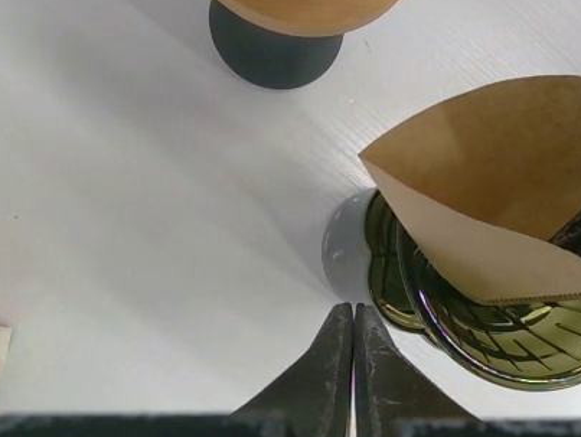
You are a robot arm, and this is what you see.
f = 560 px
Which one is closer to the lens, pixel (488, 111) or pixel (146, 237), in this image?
pixel (488, 111)

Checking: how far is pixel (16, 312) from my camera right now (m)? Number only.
0.365

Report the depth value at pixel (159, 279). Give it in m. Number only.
0.376

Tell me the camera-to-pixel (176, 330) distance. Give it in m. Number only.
0.374

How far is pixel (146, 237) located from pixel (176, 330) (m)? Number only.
0.064

